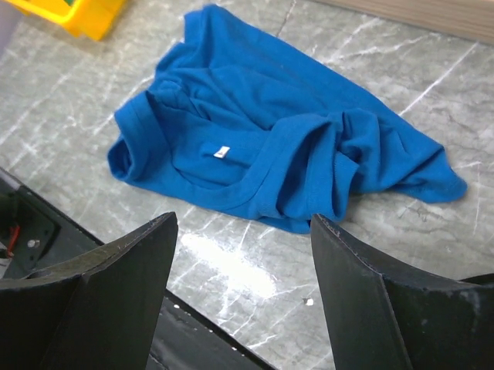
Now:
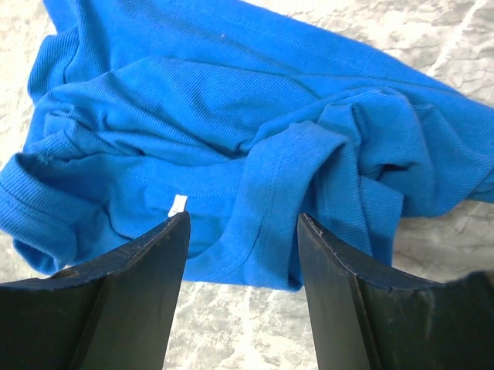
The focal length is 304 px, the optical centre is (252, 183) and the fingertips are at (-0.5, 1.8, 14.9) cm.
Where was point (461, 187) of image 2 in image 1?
[397, 174]
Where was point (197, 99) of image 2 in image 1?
[255, 93]
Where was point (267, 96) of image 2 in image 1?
[297, 102]
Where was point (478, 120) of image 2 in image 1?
[418, 140]
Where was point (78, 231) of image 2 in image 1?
[150, 157]
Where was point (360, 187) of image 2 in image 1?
[335, 155]
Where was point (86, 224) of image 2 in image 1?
[156, 156]
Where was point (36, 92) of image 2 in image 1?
[160, 69]
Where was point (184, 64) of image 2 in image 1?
[254, 73]
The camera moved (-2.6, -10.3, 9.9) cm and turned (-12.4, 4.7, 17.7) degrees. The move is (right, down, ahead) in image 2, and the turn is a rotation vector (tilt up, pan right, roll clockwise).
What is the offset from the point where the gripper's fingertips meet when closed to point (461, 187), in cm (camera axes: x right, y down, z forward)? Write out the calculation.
Match in image 1: (397, 174)
Lens distortion: small
Without the rotation = (397, 174) rotated by (12.4, -4.7, -17.7) degrees = (354, 68)
Shift in y = 68 − 187 = -119 px
Pixels from centre = 68 − 183 = -115 px
Depth = (focal length × move down − pixels from centre × move ahead) / shift = (304 × (-10.3) − (-115) × 9.9) / (-119) = (-3131.2 − (-1138.5)) / (-119) = -1992.7 / (-119) = 16.7 cm
Right of the camera = (x − centre x) × depth / focal length = (461 − 252) × 16.7 / 304 = 11.5 cm
Down from the camera = (y − centre y) × depth / focal length = (187 − 183) × 16.7 / 304 = 0.2 cm
Offset = (right, down, depth) − fingertips = (11.5, 0.2, 16.7) − (-0.5, 1.8, 14.9) = (12.0, -1.6, 1.8) cm
Would the fingertips close on that exact spot? no
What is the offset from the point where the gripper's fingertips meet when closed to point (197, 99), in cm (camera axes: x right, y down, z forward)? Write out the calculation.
Match in image 1: (255, 93)
Lens distortion: small
Without the rotation = (255, 93) rotated by (12.4, -4.7, -17.7) degrees = (188, 23)
Shift in y = 23 − 99 = -76 px
Pixels from centre = 23 − 183 = -160 px
Depth = (focal length × move down − pixels from centre × move ahead) / shift = (304 × (-10.3) − (-160) × 9.9) / (-76) = (-3131.2 − (-1584)) / (-76) = -1547.2 / (-76) = 20.4 cm
Right of the camera = (x − centre x) × depth / focal length = (197 − 252) × 20.4 / 304 = -3.7 cm
Down from the camera = (y − centre y) × depth / focal length = (99 − 183) × 20.4 / 304 = -5.6 cm
Offset = (right, down, depth) − fingertips = (-3.7, -5.6, 20.4) − (-0.5, 1.8, 14.9) = (-3.2, -7.4, 5.5) cm
Would the fingertips close on that exact spot? no
